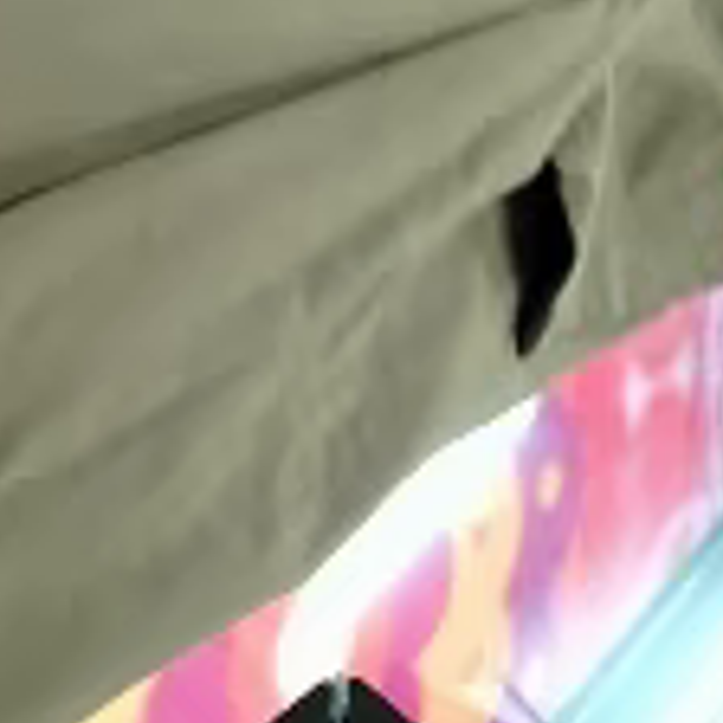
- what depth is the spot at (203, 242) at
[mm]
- Roughly 388 millimetres.
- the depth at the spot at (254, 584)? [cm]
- About 43.2 centimetres from the camera.
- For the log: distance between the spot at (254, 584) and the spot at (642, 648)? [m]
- Approximately 0.306 metres.
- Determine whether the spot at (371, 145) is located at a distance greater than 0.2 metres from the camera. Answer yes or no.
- yes
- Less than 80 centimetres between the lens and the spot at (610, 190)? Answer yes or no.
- yes
